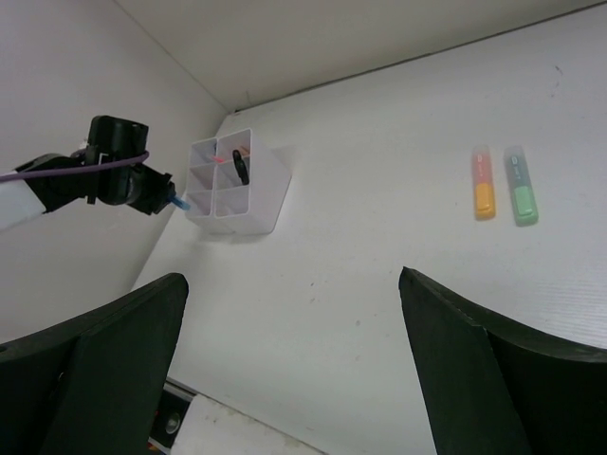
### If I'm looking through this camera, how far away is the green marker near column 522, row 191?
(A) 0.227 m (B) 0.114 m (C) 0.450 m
C

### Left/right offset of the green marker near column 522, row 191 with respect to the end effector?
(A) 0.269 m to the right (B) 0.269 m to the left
A

